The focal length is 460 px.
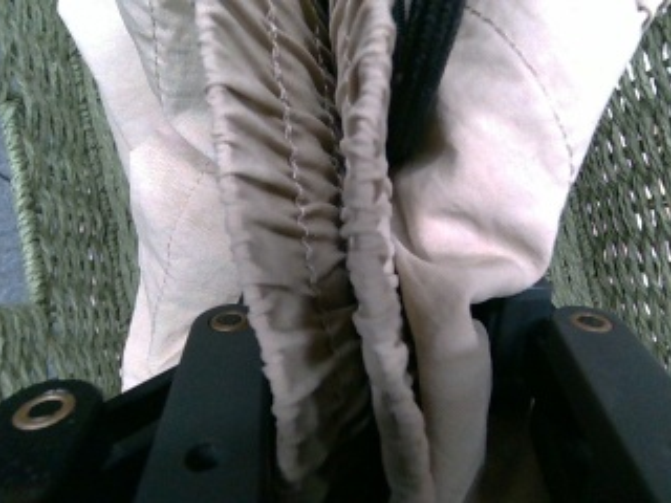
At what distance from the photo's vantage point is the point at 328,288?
0.071 meters

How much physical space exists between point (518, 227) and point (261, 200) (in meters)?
0.041

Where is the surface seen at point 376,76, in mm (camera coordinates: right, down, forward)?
(6, -25, 65)

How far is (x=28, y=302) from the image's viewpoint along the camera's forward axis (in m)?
0.175

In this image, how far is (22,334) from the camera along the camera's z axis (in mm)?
168

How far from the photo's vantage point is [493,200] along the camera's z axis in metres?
0.071

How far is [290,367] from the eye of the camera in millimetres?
66

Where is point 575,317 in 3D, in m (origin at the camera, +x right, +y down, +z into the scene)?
(0.041, 0.011, 0.075)

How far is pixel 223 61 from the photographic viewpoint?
0.214 feet

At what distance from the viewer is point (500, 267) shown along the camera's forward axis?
0.071 metres

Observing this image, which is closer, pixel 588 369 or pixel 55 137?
pixel 588 369

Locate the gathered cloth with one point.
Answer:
(332, 210)

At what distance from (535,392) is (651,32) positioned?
0.513 feet

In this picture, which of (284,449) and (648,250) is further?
(648,250)

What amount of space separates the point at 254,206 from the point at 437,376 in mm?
37

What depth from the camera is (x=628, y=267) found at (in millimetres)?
205

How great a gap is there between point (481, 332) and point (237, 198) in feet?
0.139

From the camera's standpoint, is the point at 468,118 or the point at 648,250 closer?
the point at 468,118
